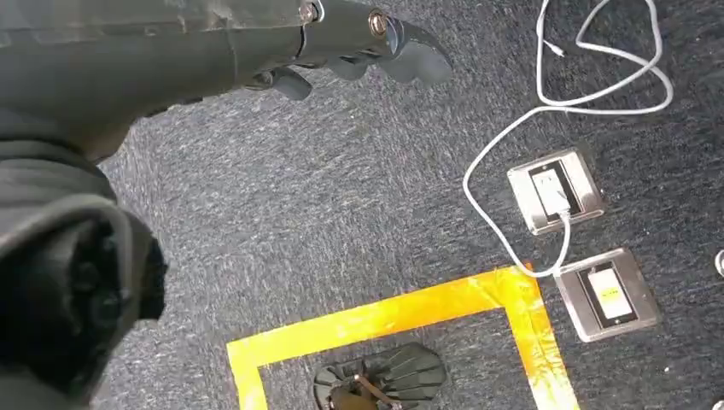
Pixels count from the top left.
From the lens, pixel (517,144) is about 602 millimeters away.
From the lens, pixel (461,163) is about 627 millimeters away.
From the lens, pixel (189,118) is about 811 millimeters away.
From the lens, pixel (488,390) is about 578 millimeters away.
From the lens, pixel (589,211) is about 558 millimeters away.
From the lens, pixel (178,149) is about 809 millimeters away.
